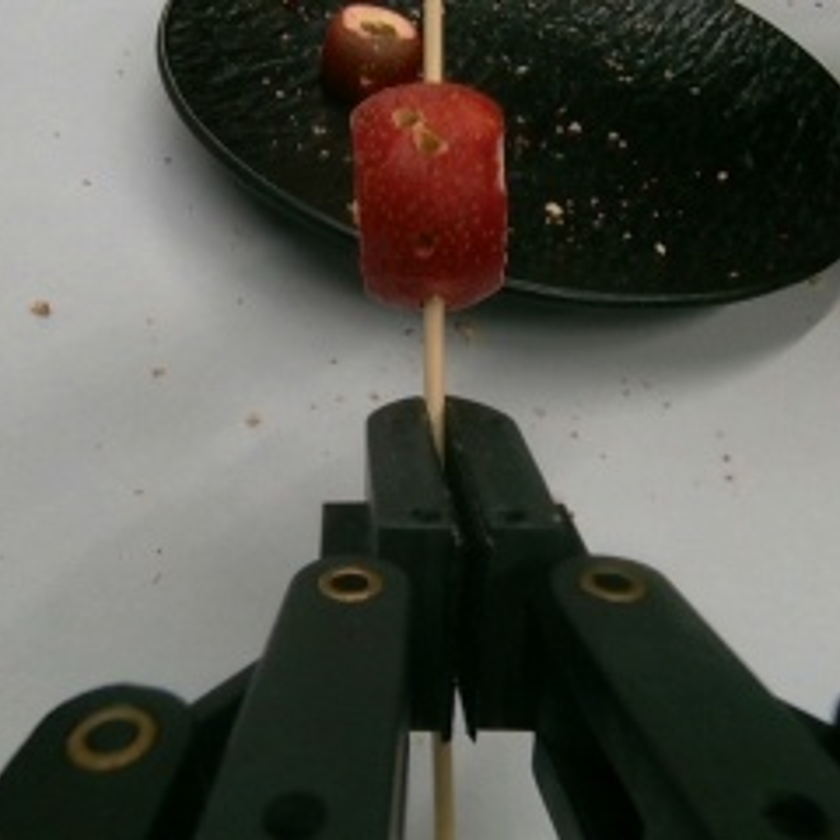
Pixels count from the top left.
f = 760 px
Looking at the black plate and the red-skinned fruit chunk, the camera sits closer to the red-skinned fruit chunk.
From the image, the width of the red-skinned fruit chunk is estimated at 2 cm.
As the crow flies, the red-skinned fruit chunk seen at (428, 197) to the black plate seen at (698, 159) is 17 cm.
